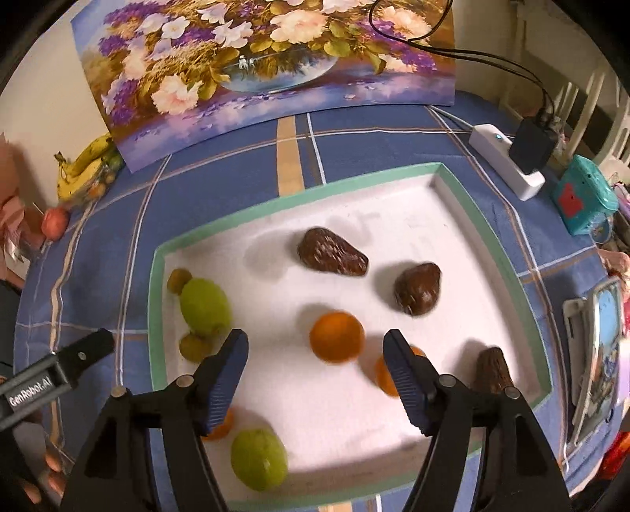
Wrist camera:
(1) The flower painting is the destination. Which way should the wrinkled dark date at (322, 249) be pushed: left or right?
Solution: Left
(2) If you use the tray at (351, 441) as a reference, is the flower painting on the left or the right in the photo?
Solution: Left
(3) If the robot picked up the wrinkled dark date and set it down at the green fruit at (259, 455), would the object move farther from the camera or closer to the camera?
Solution: Closer
(4) Work out the camera-relative left/right, up/down and forward/back move that takes the flower painting at (213, 75) to the spot where the green fruit at (259, 455) is.
Solution: 4.2 in right / 14.9 in down / 4.8 in back
(5) In the displayed image, does the tray at (351, 441) lie down or up relative to the flower painting?
Solution: Down
(6) Is the flower painting supposed to come closer to the camera or go farther from the camera to get to the tray at (351, 441)?
Solution: Closer
(7) Compared with 0.6 in, is the wrinkled dark date wider? True or false?
Solution: True
(8) Hey, in this wrist-cam shot, is the tray at (351, 441) down or up from the wrinkled dark date?
Solution: Down
